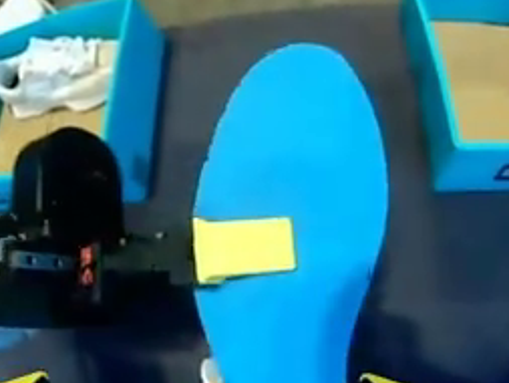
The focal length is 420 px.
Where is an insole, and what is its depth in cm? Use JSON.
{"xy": [310, 146], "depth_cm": 18.0}
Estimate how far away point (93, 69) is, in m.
0.638
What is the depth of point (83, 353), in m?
0.600
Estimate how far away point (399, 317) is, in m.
0.487
